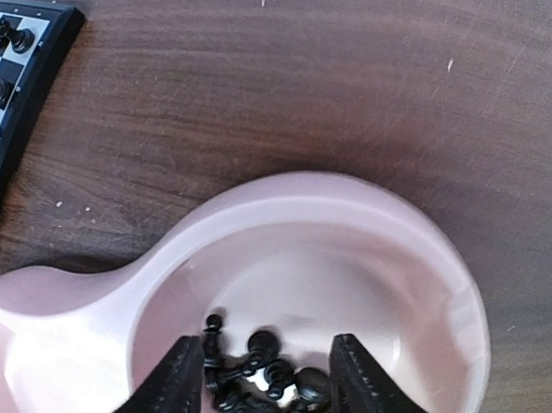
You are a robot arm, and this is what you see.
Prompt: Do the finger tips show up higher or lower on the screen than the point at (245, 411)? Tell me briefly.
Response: In the image, the finger tips appear higher than the point at (245, 411).

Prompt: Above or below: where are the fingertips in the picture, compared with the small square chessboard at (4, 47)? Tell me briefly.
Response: The fingertips appear below the small square chessboard at (4, 47) in the picture.

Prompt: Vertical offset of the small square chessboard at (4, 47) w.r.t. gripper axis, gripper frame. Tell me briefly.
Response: Target offset 0.097 metres up.

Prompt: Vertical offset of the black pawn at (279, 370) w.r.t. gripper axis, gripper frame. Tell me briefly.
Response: Target offset 0.050 metres down.

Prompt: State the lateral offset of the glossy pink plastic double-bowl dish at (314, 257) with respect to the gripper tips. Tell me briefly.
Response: Maybe 0.021 metres right.

